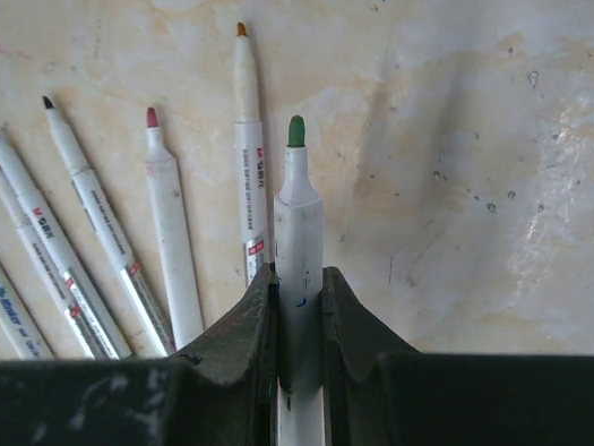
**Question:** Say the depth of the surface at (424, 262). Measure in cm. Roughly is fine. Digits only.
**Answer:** 16

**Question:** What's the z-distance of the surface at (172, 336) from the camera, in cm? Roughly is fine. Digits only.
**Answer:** 21

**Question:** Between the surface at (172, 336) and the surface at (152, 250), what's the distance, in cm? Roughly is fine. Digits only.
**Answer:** 4

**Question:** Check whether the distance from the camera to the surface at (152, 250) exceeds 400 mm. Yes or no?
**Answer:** no

